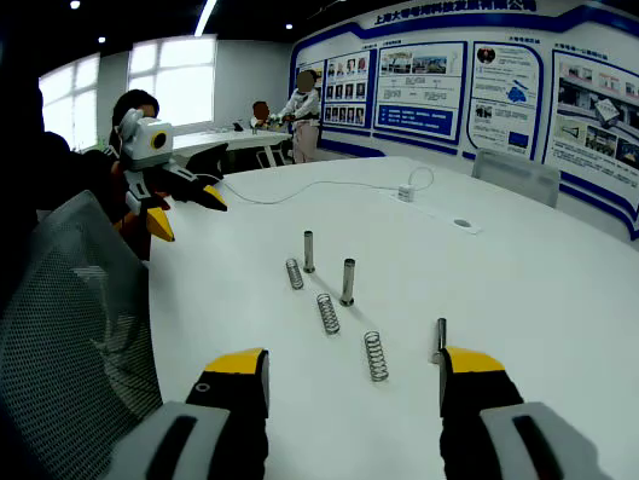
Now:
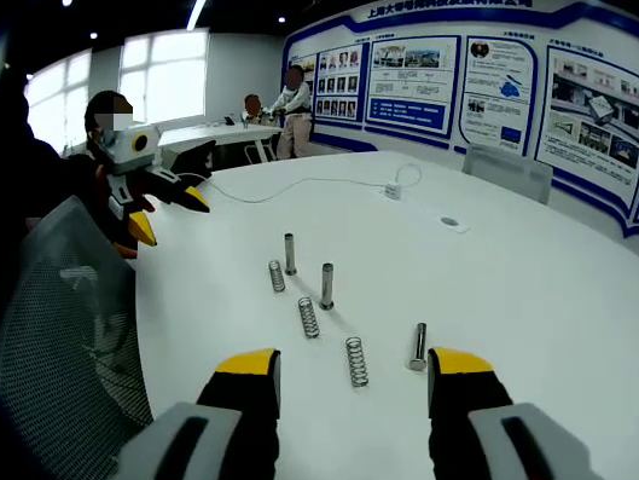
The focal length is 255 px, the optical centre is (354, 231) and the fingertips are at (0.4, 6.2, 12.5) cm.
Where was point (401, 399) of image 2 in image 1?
[419, 395]
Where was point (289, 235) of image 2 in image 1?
[308, 232]
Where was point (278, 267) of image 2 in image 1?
[295, 265]
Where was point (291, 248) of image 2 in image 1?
[310, 246]
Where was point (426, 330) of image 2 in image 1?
[446, 326]
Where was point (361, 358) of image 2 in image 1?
[380, 352]
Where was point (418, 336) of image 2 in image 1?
[439, 331]
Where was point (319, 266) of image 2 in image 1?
[340, 262]
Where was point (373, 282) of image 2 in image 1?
[391, 279]
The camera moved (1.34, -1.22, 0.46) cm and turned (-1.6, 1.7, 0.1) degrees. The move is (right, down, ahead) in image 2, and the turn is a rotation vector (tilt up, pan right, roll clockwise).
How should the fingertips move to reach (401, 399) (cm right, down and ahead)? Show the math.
Match in image 1: (419, 395)
Lens distortion: too large to triangulate
Estimated depth ~ 18.9 cm
Right of the camera ~ 4.2 cm
Down from the camera ~ 14.9 cm
Offset = (right, down, depth) - fingertips = (4.2, 14.9, 18.9) - (0.4, 6.2, 12.5) = (3.8, 8.7, 6.4) cm
Between the fingers? no
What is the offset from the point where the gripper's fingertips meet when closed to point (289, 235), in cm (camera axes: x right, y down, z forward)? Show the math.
Match in image 1: (308, 232)
Lens distortion: too large to triangulate
Estimated depth ~ 31.9 cm
Right of the camera ~ -8.4 cm
Down from the camera ~ 0.4 cm
Offset = (right, down, depth) - fingertips = (-8.4, 0.4, 31.9) - (0.4, 6.2, 12.5) = (-8.8, -5.8, 19.4) cm
Between the fingers? no
